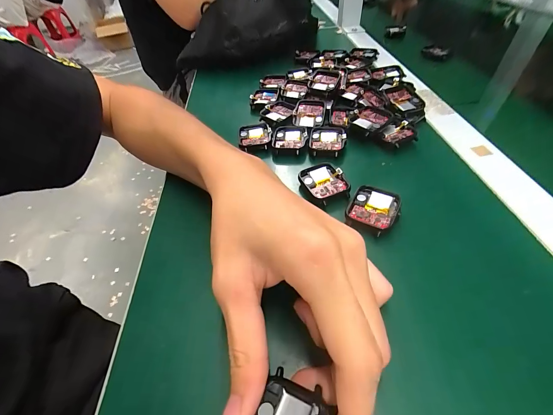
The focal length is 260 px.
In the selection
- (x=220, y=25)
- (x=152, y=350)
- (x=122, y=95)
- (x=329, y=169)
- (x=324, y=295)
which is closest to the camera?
(x=324, y=295)

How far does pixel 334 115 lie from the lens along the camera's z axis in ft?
1.020

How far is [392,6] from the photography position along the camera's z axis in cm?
154.6

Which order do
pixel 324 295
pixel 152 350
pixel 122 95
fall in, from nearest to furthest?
1. pixel 324 295
2. pixel 152 350
3. pixel 122 95

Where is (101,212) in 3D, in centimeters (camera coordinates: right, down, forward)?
(-87.8, 2.5, 132.4)

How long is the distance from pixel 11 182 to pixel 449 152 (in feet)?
1.373

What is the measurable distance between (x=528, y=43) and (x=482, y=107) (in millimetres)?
153

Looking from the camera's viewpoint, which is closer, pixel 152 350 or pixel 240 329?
pixel 240 329

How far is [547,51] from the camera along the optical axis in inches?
34.79

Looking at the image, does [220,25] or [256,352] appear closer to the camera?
[256,352]

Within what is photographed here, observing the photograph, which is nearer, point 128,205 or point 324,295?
point 324,295

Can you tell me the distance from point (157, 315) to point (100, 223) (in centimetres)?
130.2

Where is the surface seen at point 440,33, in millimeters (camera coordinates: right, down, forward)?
(653, -690, 1045)

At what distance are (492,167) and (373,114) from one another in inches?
4.91

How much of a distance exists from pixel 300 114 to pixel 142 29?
2.831ft

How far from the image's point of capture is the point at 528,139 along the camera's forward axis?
0.786m

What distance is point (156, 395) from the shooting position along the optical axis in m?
0.148

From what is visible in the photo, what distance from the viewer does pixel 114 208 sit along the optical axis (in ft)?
4.408

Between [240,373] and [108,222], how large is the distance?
55.04 inches

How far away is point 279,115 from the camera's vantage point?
32.7cm

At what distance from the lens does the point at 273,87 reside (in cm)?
37.8

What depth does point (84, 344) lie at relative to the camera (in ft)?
1.042

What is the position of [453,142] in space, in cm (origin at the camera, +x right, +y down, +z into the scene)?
(18.4, -6.8, 27.4)
